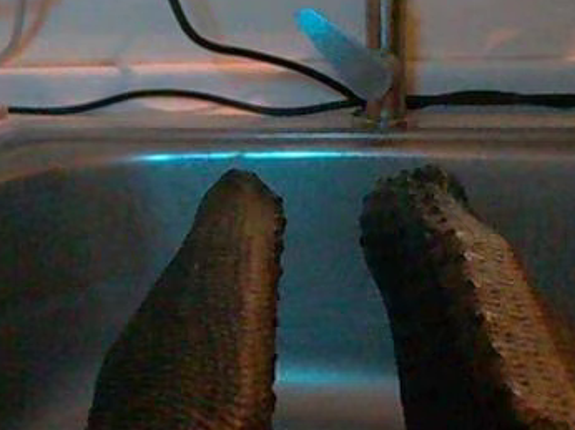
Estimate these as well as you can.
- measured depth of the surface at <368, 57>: 15.6 inches.
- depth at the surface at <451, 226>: 3.1 inches.
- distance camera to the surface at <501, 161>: 15.4 inches.
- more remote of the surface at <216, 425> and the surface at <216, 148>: The surface at <216, 148>.
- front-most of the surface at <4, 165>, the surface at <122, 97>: The surface at <4, 165>.
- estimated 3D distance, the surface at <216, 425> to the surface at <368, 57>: 14.1 inches.
